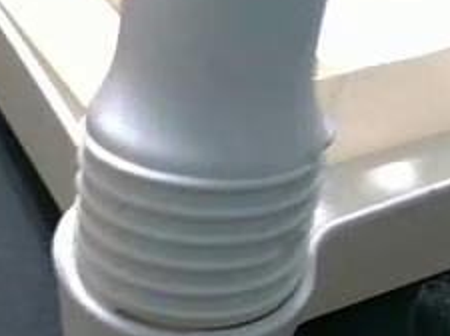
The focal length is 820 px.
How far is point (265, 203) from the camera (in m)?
0.121
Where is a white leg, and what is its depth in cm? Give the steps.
Position in the image: (185, 239)
Endpoints: (102, 87), (316, 110)
Apparent size = sqrt((316 - 102)^2 + (110 - 87)^2) = 215 px
Physical size ≈ 3.2 cm
Depth = focal length * physical size / apparent size = 820 * 3.2 / 215 = 12.2 cm
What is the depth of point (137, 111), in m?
0.118
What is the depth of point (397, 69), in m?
0.166
